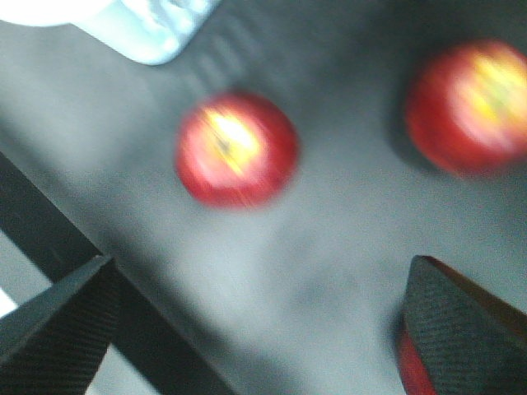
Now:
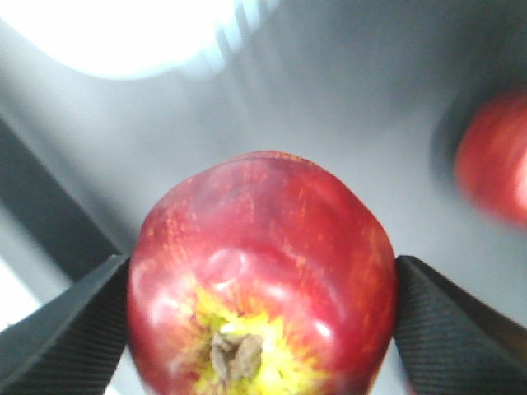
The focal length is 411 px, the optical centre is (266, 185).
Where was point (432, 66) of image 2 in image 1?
[386, 28]
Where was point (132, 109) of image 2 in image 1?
[94, 95]
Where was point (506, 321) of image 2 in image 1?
on the gripper
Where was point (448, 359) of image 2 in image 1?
on the gripper
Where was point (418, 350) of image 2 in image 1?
on the gripper
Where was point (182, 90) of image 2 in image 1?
[142, 73]
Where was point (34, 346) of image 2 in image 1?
on the gripper
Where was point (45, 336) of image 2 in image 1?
on the gripper
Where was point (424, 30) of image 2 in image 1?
out of view
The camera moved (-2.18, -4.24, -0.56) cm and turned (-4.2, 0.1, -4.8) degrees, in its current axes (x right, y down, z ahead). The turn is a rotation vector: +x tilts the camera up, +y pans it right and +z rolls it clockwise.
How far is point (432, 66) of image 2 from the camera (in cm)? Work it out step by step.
In image 1: (386, 28)
Lens distortion: small
Corrected for the turn = (386, 28) rotated by (4.2, -0.1, 4.8) degrees = (403, 4)
Disparity in y = 4 - 66 = -62 px
Pixels from centre = 4 - 185 = -181 px
Depth = (focal length × move down - pixels from centre × move ahead) / disparity = (411 × (-4.24) - (-181) × (-0.56)) / (-62) = (-1742.64 - 101.36) / (-62) = -1844 / (-62) = 29.7 cm
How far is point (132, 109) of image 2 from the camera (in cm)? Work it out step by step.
In image 1: (94, 95)
Lens distortion: small
Corrected for the turn = (94, 95) rotated by (4.2, -0.1, 4.8) degrees = (99, 48)
Disparity in y = 48 - 109 = -61 px
Pixels from centre = 48 - 185 = -137 px
Depth = (focal length × move down - pixels from centre × move ahead) / disparity = (411 × (-4.24) - (-137) × (-0.56)) / (-61) = (-1742.64 - 76.72) / (-61) = -1819.36 / (-61) = 29.8 cm
